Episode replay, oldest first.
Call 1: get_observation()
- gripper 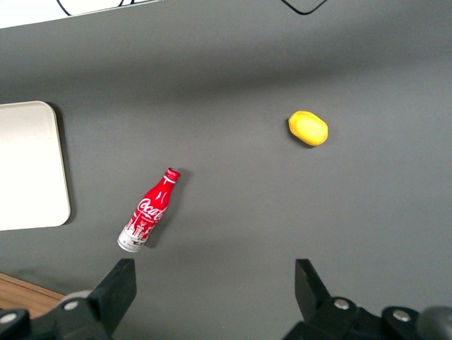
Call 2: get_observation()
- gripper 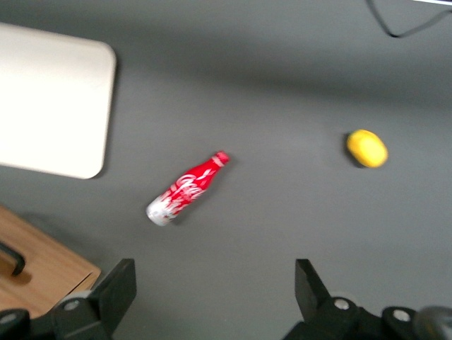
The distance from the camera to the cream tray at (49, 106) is fifty-five centimetres.
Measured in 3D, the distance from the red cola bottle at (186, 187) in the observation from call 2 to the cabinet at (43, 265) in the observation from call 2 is thirty-one centimetres.
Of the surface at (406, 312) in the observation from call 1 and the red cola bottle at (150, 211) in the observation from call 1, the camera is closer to the surface at (406, 312) in the observation from call 1.
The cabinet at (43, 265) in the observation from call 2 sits fifty-one centimetres from the camera.
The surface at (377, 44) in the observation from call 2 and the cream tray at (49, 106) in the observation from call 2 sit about sixty-seven centimetres from each other.
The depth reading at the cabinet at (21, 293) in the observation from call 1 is fifty-eight centimetres.
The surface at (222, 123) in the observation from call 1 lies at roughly fifty-six centimetres from the camera.
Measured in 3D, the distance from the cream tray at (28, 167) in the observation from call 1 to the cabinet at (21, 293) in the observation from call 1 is twenty-seven centimetres.
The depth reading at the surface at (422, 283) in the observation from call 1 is fifty-nine centimetres.
